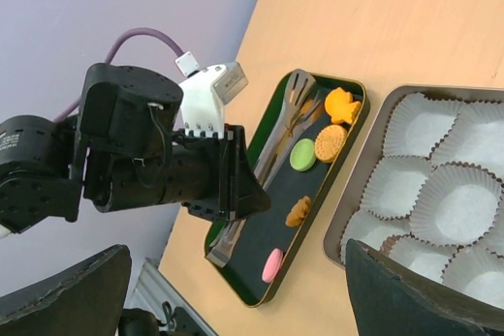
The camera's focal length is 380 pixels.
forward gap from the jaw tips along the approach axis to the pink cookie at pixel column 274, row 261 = 0.169 meters
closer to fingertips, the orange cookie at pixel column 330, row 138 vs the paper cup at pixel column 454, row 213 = the paper cup
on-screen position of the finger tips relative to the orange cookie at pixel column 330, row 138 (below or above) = below
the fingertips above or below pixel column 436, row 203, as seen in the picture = below
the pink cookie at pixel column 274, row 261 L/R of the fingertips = right
